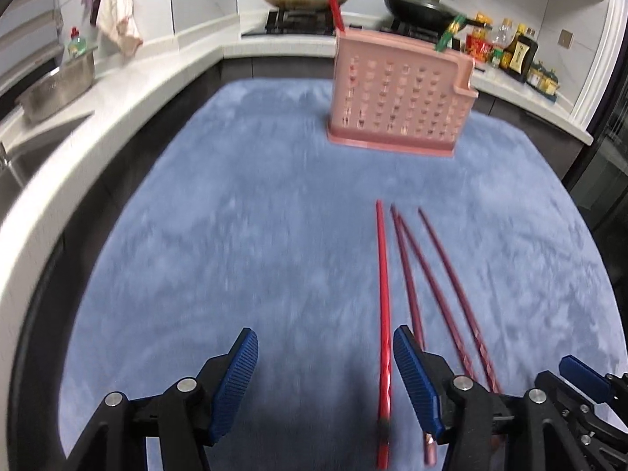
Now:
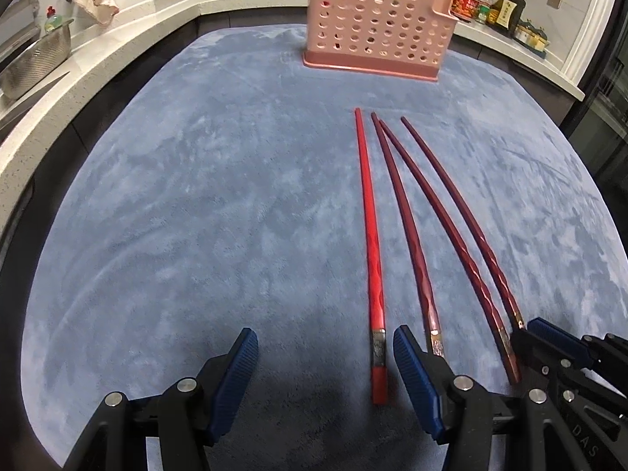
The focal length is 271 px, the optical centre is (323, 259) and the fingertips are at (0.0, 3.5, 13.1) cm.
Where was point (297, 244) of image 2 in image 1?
[324, 344]
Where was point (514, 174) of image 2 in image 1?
[517, 259]
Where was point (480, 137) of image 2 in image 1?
[489, 222]
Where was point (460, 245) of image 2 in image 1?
[458, 341]
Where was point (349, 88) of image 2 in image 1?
[370, 173]
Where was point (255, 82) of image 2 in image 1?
[282, 160]
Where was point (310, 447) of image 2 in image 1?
out of view
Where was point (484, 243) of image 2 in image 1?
[479, 337]
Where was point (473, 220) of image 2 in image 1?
[473, 315]
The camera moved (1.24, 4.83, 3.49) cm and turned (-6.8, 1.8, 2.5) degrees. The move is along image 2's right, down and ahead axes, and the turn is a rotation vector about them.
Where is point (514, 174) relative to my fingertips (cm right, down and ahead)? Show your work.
Same point in image 1: (517, 259)
Lens distortion: too large to triangulate
Depth ≈ 21.7 cm
Right of the camera ≈ 19.6 cm
Down from the camera ≈ -8.7 cm
Offset = (right, down, depth) - fingertips = (19.6, -8.7, 21.7) - (0.0, 3.5, 13.1) = (19.6, -12.2, 8.6) cm
Is that point where the fingertips would close? no
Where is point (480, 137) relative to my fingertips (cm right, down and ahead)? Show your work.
Same point in image 1: (489, 222)
Lens distortion: too large to triangulate
Depth ≈ 23.8 cm
Right of the camera ≈ 17.1 cm
Down from the camera ≈ -13.4 cm
Offset = (right, down, depth) - fingertips = (17.1, -13.4, 23.8) - (0.0, 3.5, 13.1) = (17.1, -16.9, 10.7) cm
Is that point where the fingertips would close? no
